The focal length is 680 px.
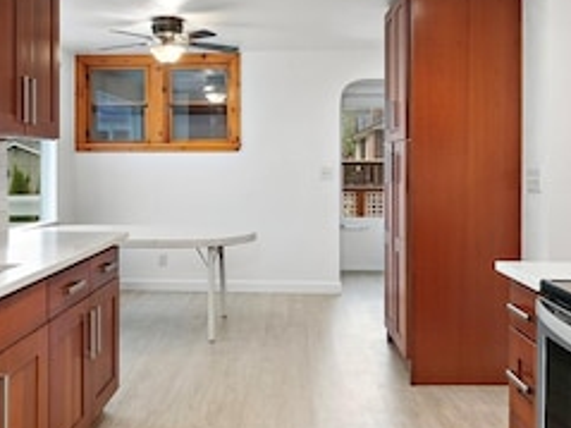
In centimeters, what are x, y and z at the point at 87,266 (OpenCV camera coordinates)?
(-86, 22, 288)

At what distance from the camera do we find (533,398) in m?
2.13

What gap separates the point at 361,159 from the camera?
8.71 m

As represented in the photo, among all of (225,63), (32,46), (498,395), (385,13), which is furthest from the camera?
(225,63)

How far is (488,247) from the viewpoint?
158 inches

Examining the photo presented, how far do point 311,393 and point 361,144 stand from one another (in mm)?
5412

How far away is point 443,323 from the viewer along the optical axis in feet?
13.1

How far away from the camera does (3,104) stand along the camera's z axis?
282cm

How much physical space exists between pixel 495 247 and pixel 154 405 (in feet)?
6.96

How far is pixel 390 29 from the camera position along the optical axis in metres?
4.64

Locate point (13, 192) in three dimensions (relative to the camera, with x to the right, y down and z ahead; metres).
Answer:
(-2.48, -0.20, 6.02)

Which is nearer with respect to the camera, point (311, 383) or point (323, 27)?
point (311, 383)

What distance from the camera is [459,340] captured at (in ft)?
13.1

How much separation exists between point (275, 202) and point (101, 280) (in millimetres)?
3792

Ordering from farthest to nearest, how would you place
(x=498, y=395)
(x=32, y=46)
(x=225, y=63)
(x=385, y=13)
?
(x=225, y=63) → (x=385, y=13) → (x=498, y=395) → (x=32, y=46)

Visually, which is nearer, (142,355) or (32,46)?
(32,46)

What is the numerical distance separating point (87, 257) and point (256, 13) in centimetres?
292

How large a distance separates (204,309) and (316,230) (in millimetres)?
1469

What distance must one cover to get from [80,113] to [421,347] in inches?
172

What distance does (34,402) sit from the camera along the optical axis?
7.44 ft

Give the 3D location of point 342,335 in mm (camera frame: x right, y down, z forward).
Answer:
(412, 907, 5121)

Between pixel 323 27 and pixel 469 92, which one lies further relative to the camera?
pixel 323 27

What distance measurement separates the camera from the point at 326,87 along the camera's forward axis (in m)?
6.73
